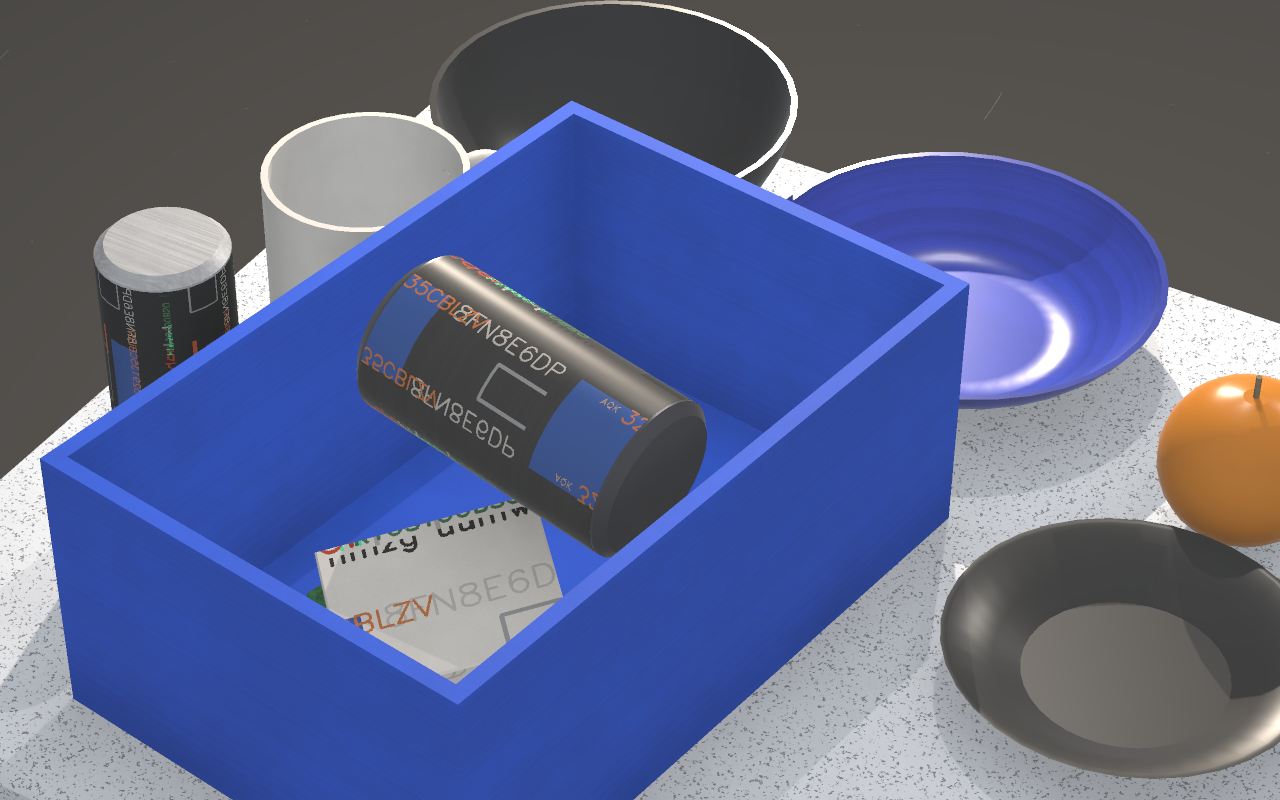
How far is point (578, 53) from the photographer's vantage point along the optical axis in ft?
5.051

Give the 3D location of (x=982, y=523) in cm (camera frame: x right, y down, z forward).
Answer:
(14.0, 5.1, 133.3)

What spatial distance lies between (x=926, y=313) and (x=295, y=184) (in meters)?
0.289

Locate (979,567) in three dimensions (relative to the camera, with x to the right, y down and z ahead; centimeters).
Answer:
(13.4, 6.6, 128.2)

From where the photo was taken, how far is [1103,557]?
1.297m

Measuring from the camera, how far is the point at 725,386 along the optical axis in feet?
4.507

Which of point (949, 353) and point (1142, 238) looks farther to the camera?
point (1142, 238)

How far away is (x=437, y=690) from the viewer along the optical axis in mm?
1082

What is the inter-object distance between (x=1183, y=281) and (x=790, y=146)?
14.34 inches

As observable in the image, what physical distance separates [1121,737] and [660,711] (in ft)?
0.585

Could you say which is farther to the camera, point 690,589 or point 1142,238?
point 1142,238

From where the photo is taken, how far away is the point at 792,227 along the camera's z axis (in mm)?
1298

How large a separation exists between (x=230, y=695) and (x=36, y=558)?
17.6 centimetres

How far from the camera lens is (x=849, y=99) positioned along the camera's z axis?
2841 millimetres

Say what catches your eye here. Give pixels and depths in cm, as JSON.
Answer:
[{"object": "plate", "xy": [1120, 647], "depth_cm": 127.0}, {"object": "bowl", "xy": [1019, 262], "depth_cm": 146.2}]

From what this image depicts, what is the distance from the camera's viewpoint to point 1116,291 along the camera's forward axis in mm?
1428

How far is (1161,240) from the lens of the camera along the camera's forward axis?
105.62 inches

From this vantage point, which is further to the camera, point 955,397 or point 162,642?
point 955,397
